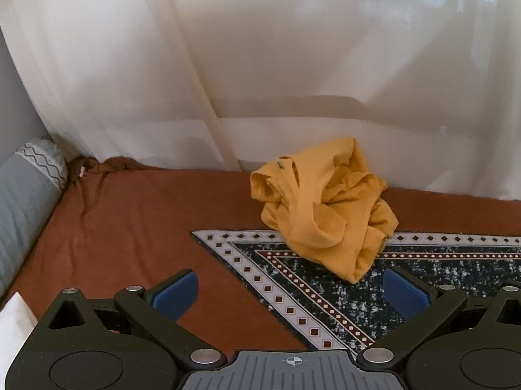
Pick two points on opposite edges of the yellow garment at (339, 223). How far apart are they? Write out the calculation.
True size: about 17.1 cm
Edge pixels: (292, 156), (370, 266)
Size in pixels = sqrt((370 - 292)^2 + (266 - 156)^2) = 135 px
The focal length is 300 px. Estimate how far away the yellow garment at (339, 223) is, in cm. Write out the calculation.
Depth = focal length * true size / size in pixels = 300 * 17.1 / 135 = 38.0 cm
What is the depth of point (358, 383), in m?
0.051
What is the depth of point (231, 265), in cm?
36.8
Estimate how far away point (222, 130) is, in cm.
47.7
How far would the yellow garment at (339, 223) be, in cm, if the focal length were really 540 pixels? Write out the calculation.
Depth = focal length * true size / size in pixels = 540 * 17.1 / 135 = 68.4 cm
